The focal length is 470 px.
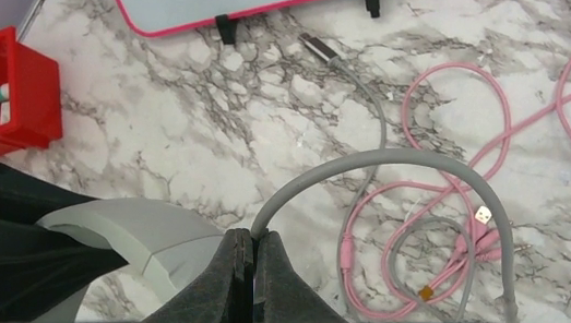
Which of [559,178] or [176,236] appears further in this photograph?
[559,178]

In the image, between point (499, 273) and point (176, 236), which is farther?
point (499, 273)

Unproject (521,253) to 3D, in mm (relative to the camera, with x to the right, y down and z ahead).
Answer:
(198, 78, 398)

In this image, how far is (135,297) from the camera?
500 millimetres

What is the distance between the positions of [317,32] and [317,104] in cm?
7.6

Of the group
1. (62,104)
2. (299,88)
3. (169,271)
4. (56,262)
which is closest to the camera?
(169,271)

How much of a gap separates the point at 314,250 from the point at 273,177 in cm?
8.4

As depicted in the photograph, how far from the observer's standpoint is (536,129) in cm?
41.2

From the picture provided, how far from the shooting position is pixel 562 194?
1.301 ft

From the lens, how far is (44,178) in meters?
0.57

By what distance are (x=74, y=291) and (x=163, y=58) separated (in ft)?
1.19

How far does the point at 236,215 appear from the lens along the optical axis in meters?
0.48

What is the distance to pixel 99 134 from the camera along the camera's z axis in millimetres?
551

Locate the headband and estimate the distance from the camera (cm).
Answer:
[139, 238], 15.8 cm

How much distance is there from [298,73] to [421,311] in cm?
25.7

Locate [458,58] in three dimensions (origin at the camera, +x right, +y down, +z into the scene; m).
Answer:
(0.159, -0.095, 0.443)

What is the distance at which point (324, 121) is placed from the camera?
18.54 inches

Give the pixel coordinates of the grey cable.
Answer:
(378, 162)

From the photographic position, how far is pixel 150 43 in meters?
0.55
